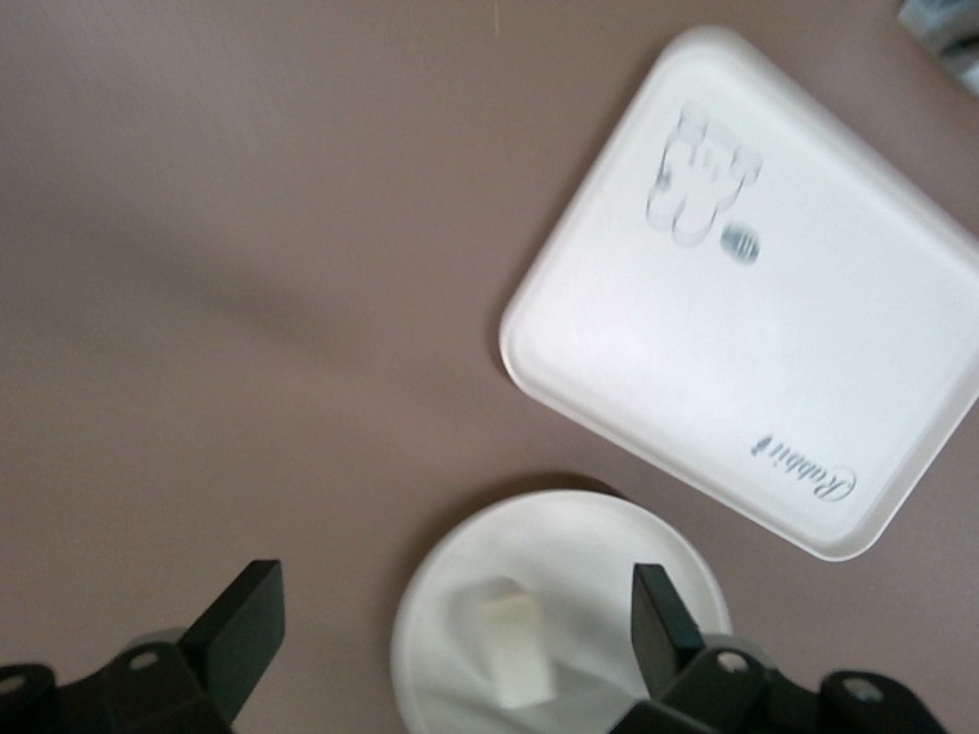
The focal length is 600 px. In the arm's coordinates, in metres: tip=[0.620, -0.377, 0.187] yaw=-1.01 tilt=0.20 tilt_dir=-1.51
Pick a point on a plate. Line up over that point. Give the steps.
Plate: at (595, 551)
Going straight down, the gripper lands at: (419, 422)
Error right in the picture ≈ 0.108 m
Error up in the picture ≈ -0.093 m
Picture right, in the arm's axes = (cos(yaw), sin(yaw)) = (cos(-1.01), sin(-1.01)) = (0.532, -0.847)
Picture up, in the arm's axes = (-sin(yaw), cos(yaw)) = (0.847, 0.532)
Move = error right · picture right + error up · picture up = 0.108 · (0.532, -0.847) + (-0.093) · (0.847, 0.532) = (-0.021, -0.141) m
Goal = tip + move = (0.620, -0.377) + (-0.021, -0.141) = (0.599, -0.518) m
Distance to move = √((-0.021)² + (-0.141)²) = 0.143 m
Lined up already (within 0.02 m)? 0.143 ≥ 0.02, so no
